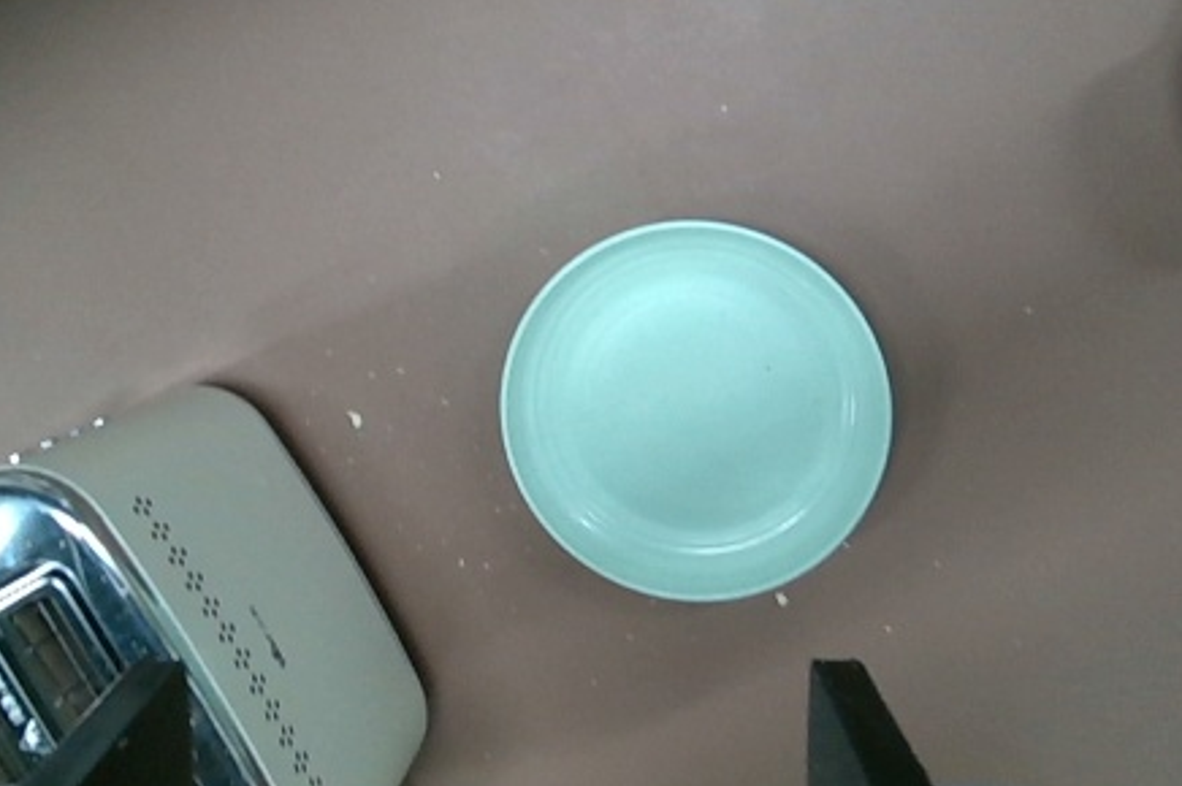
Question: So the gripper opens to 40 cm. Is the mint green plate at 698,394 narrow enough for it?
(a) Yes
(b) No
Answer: a

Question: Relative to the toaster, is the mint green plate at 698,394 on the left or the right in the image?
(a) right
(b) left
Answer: a

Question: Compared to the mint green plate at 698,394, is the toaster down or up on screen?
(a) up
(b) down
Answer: b

